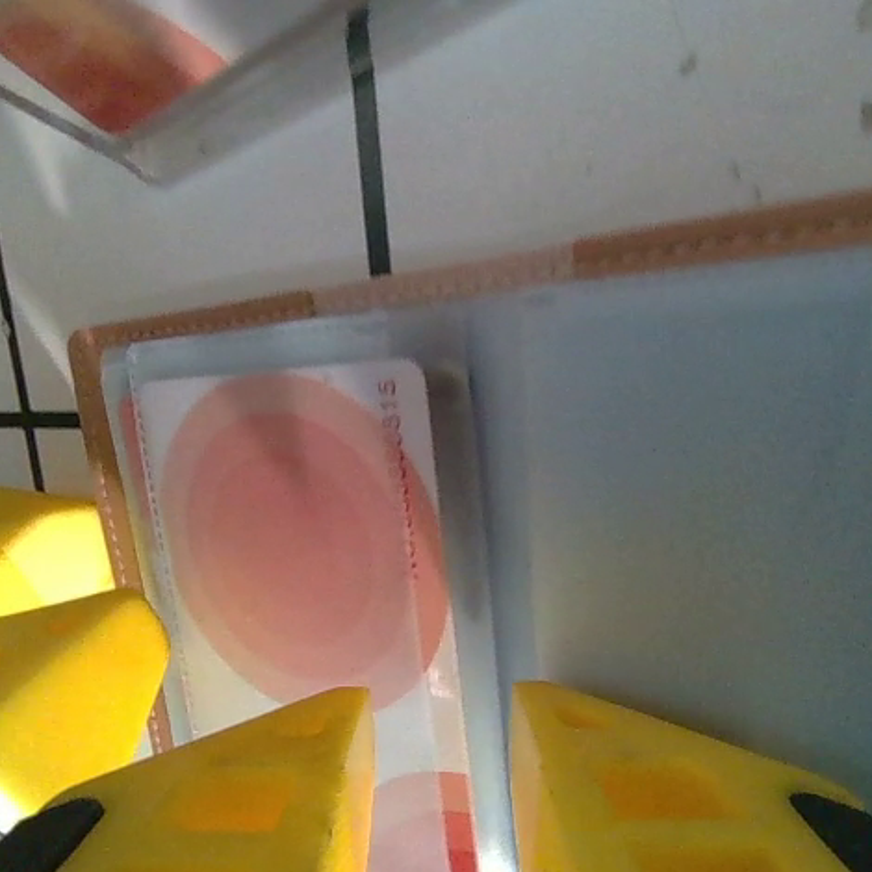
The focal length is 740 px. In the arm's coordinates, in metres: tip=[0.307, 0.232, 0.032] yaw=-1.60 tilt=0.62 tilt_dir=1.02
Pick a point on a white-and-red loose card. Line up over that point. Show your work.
White-and-red loose card: pixel (89, 56)
Spot straight below the gripper: (472, 694)
Offset right in the image ≈ -0.053 m
Offset up in the image ≈ 0.089 m
Image right, in the arm's axes = (cos(yaw), sin(yaw)) = (cos(-1.60), sin(-1.60)) = (-0.029, -1.000)
Image up, in the arm's axes = (-sin(yaw), cos(yaw)) = (1.000, -0.029)
Move = offset right · image right + offset up · image up = -0.053 · (-0.029, -1.000) + 0.089 · (1.000, -0.029) = (0.091, 0.050) m
Target = tip + move = (0.307, 0.232) + (0.091, 0.050) = (0.398, 0.282) m
Length of the move = √(0.091² + 0.050²) = 0.104 m
Already lined up (within 0.02 m)? 0.104 ≥ 0.02, so no
